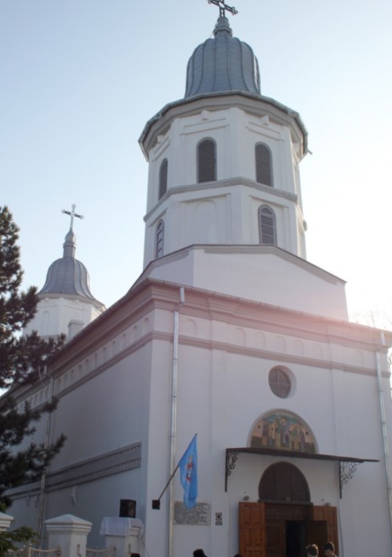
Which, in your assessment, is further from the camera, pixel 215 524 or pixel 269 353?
pixel 269 353

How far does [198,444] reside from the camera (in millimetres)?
14831

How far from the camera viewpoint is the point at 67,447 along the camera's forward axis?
1994cm

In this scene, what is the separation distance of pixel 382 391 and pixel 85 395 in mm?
8541

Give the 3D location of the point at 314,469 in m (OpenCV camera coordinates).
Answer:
(2.96, 4.77, 16.28)

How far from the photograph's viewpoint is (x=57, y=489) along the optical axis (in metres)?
20.0

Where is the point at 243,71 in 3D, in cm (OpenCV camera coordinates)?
(168, -737, 2340)

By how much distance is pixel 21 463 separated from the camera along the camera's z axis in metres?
14.7

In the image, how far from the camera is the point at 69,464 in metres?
19.3

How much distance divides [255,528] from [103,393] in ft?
18.5

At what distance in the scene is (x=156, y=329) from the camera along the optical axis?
50.7 feet

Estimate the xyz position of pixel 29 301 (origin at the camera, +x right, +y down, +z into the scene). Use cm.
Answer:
(-409, 56, 1605)

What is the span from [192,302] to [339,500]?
242 inches

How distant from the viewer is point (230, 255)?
18261mm

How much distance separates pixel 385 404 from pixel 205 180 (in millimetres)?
8633

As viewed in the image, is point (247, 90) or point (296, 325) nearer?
point (296, 325)

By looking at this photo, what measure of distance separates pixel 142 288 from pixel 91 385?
15.5 feet

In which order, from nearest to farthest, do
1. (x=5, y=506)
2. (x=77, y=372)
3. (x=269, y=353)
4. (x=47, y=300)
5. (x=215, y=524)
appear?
(x=5, y=506) → (x=215, y=524) → (x=269, y=353) → (x=77, y=372) → (x=47, y=300)

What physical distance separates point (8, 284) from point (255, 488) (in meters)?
7.69

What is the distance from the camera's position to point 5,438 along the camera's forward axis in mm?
14881

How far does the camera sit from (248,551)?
14433 mm

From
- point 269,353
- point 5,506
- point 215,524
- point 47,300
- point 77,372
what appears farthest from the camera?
point 47,300

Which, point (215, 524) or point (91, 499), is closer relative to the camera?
point (215, 524)
